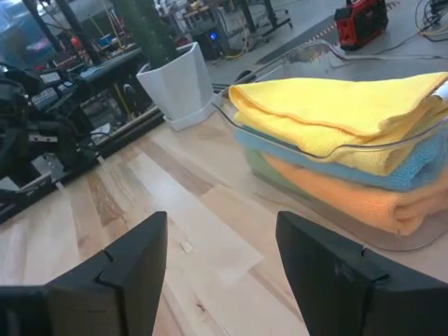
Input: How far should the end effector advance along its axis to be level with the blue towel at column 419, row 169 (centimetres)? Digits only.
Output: 10.0
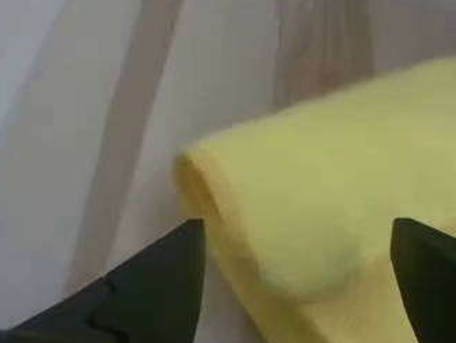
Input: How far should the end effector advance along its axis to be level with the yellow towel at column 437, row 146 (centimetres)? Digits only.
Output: 5.4
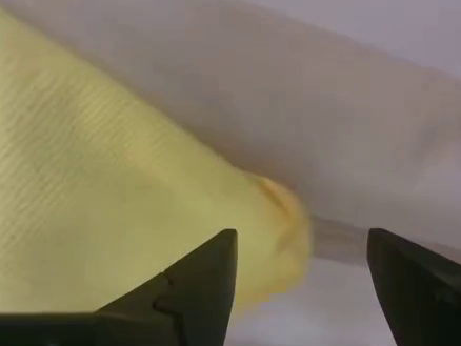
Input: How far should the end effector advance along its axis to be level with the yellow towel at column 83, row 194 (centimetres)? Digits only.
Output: 2.3
